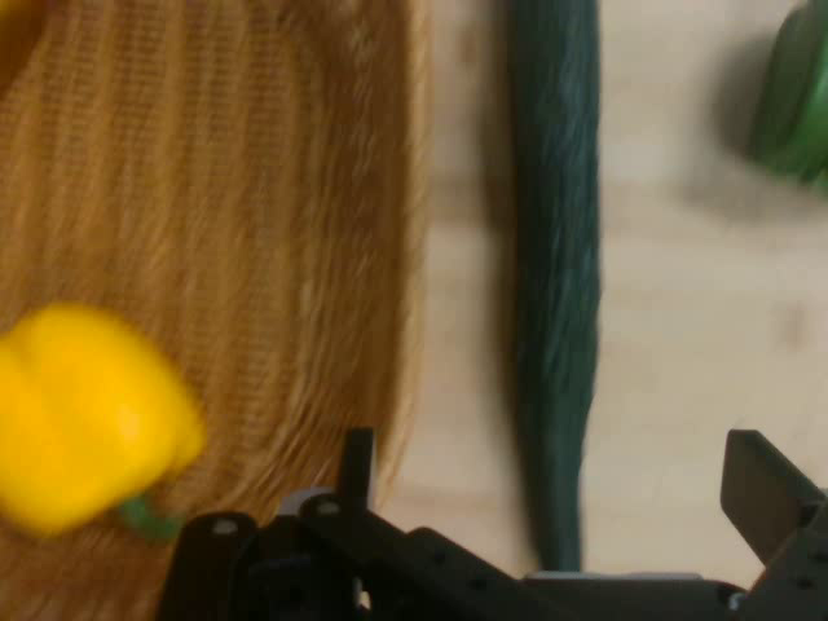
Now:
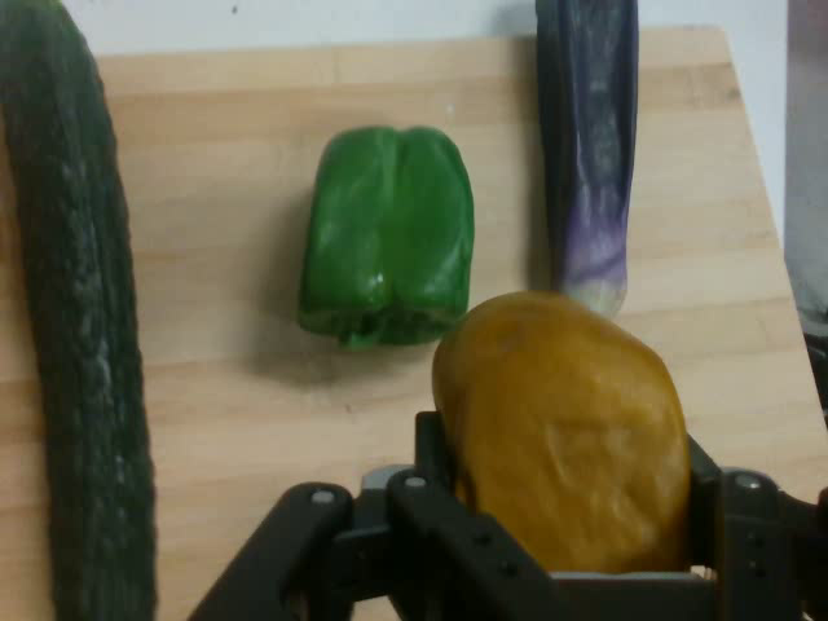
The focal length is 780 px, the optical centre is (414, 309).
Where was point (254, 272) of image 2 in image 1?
[695, 105]
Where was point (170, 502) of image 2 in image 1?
[600, 300]
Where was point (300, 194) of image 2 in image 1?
[748, 35]
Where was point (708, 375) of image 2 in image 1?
out of view
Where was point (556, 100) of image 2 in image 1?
out of view
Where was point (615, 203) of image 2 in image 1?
out of view
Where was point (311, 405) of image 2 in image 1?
[734, 237]
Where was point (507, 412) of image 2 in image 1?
out of view
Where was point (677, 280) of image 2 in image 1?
out of view
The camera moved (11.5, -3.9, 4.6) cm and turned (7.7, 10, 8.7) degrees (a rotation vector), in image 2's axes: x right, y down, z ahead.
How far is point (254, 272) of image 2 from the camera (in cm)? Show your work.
In image 1: (695, 105)
Lens distortion: small
With the camera's turn undone = (695, 105) rotated by (-7.7, -10, -8.7) degrees = (520, 193)
Disparity in x = 520 - 254 = 266 px
Pixels from centre = 520 - 414 = 106 px
Depth = (focal length × move right - pixels from centre × move ahead) / disparity = (780 × 11.5 - 106 × 4.6) / 266 = (8970 - 487.6) / 266 = 8482.4 / 266 = 31.9 cm
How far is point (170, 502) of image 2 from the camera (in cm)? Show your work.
In image 1: (600, 300)
Lens distortion: small
With the camera's turn undone = (600, 300) rotated by (-7.7, -10, -8.7) degrees = (466, 387)
Disparity in x = 466 - 170 = 296 px
Pixels from centre = 466 - 414 = 52 px
Depth = (focal length × move right - pixels from centre × move ahead) / disparity = (780 × 11.5 - 52 × 4.6) / 296 = (8970 - 239.2) / 296 = 8730.8 / 296 = 29.5 cm
